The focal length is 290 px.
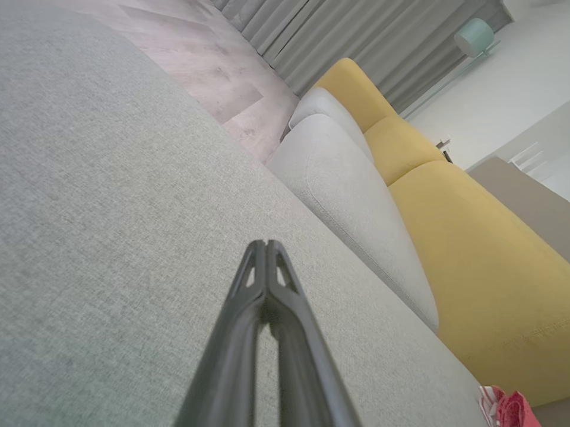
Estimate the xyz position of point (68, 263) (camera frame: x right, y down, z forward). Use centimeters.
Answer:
(-10.4, 2.4, 12.9)

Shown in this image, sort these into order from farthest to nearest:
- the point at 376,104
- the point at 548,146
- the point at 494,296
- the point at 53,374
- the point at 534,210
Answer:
the point at 376,104
the point at 548,146
the point at 534,210
the point at 494,296
the point at 53,374

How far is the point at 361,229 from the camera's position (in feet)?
2.207

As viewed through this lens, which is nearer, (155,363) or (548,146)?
(155,363)

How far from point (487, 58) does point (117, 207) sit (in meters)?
3.592

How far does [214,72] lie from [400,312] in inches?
67.28

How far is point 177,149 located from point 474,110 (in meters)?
2.621

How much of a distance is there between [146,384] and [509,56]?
3.337 meters

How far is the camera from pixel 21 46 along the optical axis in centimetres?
19.7

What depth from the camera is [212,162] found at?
28.7 centimetres

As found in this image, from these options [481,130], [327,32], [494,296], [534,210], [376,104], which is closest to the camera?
[494,296]

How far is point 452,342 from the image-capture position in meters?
0.776

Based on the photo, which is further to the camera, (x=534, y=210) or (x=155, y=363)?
(x=534, y=210)

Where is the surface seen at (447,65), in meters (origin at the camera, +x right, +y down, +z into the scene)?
(1.740, -1.588, 3.240)

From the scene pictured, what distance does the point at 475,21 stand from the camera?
8.677 feet

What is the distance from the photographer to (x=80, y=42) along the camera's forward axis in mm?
259

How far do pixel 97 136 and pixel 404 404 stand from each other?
1.129 ft

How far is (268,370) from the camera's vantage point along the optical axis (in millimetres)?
177

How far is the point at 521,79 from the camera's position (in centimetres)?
210.0

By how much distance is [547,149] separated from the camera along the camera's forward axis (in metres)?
1.695

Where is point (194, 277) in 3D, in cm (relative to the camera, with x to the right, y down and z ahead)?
(-5.7, 4.1, 17.8)

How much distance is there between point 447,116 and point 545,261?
6.799ft

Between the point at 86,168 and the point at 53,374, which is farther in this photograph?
the point at 86,168
